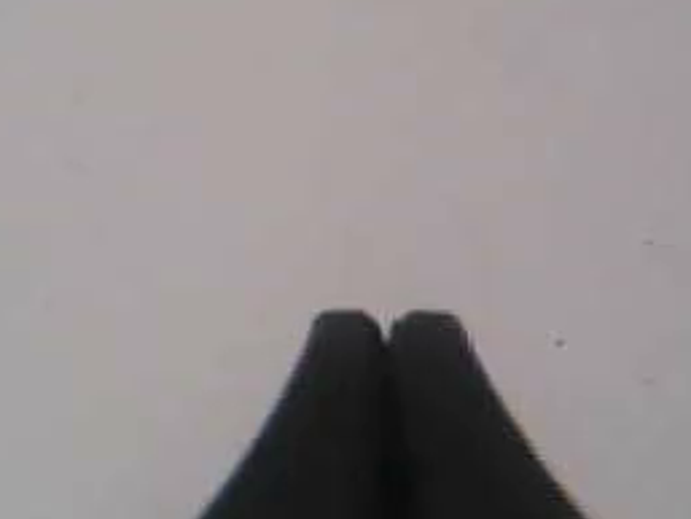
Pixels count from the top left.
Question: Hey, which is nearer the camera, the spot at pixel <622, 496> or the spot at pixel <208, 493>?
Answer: the spot at pixel <622, 496>

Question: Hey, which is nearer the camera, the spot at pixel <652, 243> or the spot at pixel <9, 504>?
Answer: the spot at pixel <652, 243>

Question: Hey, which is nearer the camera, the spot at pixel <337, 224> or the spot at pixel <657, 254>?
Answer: the spot at pixel <657, 254>

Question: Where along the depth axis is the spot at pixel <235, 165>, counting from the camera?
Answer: 21.1 inches

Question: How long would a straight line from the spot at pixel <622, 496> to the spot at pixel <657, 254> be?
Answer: 3.1 inches

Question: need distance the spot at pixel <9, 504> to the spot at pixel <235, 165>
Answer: 5.9 inches

